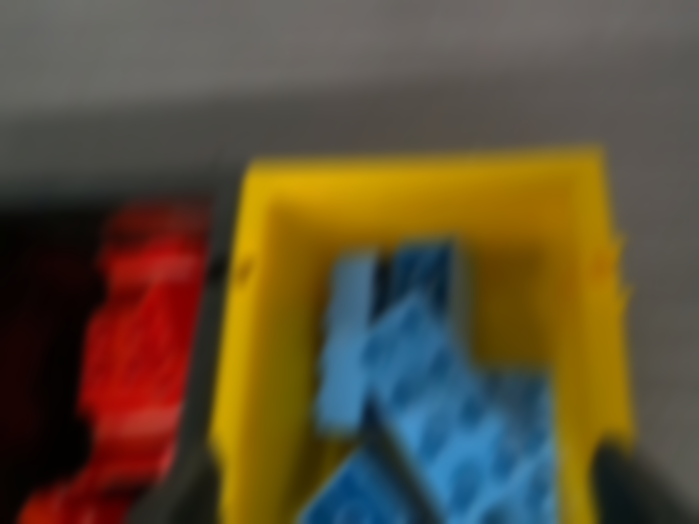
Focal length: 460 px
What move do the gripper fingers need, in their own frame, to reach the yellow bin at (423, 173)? I'd say 0.005m right, 0.027m up and 0.077m forward.
